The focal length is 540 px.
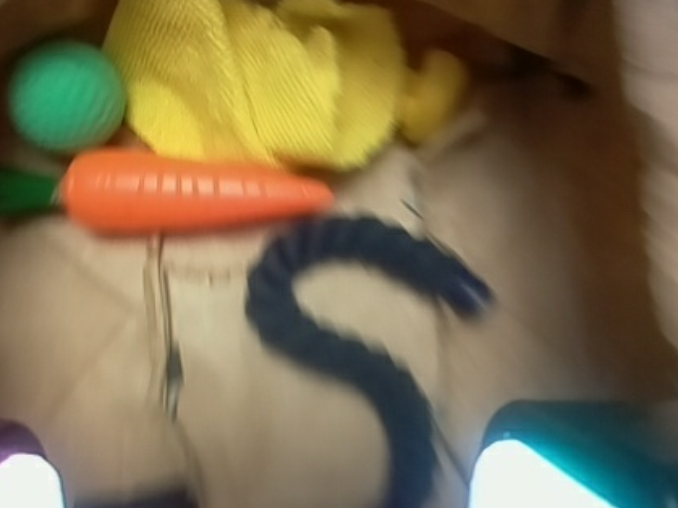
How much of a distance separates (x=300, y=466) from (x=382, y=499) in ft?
0.10

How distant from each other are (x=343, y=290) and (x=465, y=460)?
7.2 centimetres

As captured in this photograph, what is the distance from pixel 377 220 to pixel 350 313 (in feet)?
0.11

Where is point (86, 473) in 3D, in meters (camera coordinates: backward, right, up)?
(-0.172, -0.087, -0.077)

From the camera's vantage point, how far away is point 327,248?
0.19 m

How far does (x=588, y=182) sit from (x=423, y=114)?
0.06m

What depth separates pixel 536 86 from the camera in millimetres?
209

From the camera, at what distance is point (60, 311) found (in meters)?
0.18

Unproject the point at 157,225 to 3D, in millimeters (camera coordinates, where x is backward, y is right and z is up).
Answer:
(-178, -62, 10)

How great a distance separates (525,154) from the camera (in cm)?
20.9

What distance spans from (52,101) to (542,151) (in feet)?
0.56

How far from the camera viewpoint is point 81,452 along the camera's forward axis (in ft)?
0.57

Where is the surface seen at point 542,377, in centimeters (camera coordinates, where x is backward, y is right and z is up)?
(-19.8, 7.2, -4.3)

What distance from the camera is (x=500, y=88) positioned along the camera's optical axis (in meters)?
0.21

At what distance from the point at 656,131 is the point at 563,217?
0.09m

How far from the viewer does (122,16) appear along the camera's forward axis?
170 millimetres

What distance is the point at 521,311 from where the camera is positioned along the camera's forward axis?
0.655 ft

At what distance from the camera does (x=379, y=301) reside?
0.20 meters
